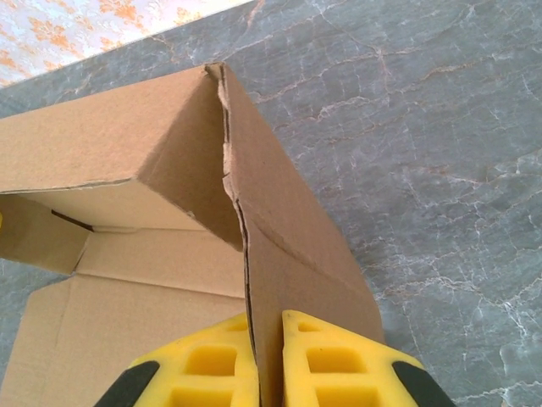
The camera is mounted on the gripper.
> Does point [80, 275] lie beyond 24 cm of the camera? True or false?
True
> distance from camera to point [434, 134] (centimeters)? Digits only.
22.7
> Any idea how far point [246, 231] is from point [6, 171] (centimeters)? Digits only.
10.7
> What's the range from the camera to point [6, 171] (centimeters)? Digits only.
12.6
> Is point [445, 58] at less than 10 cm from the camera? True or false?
False
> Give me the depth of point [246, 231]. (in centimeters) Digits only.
8.3
